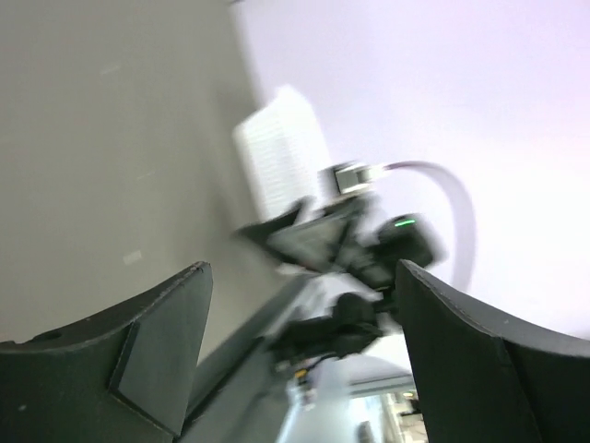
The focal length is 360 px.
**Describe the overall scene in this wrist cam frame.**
Two dark gripper fingers frame the bottom of a tilted, motion-blurred view. A plain grey-brown surface fills the left side and a bright white area fills the right. Between them are a white object and some blurry black equipment with a small green light.

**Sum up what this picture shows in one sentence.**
A blurry, tilted gripper view of a grey-brown surface beside a white background, with a white object and dark equipment beyond the two black fingers.

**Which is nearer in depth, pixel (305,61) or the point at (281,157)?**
The point at (281,157)

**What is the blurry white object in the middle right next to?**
The black equipment

